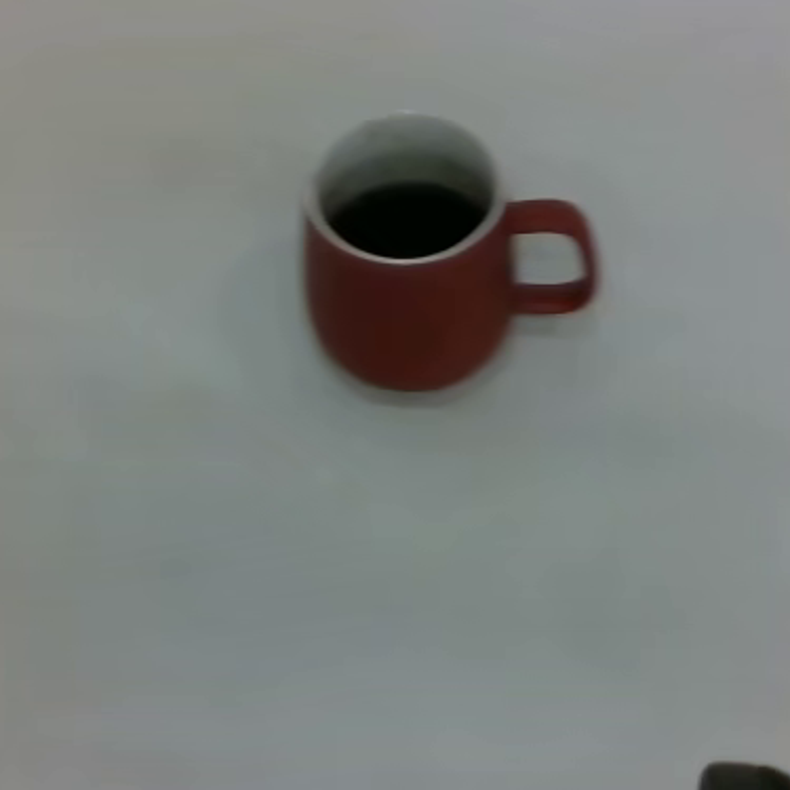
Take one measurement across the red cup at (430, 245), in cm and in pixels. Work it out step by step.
Physical size ≈ 10.7 cm
Opposite edges: (359, 127), (495, 350)
Size in the image = √((495 − 359)² + (350 − 127)²) = 261 px
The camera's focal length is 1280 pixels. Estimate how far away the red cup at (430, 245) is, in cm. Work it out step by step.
Depth = focal length × physical size ÷ size in the image = 1280 × 10.7 ÷ 261 = 52.5 cm
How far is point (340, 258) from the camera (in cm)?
48.9
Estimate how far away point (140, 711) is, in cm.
49.4
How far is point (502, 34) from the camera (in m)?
0.67
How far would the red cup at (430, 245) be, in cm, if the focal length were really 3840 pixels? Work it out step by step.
Depth = focal length × physical size ÷ size in the image = 3840 × 10.7 ÷ 261 = 157.4 cm
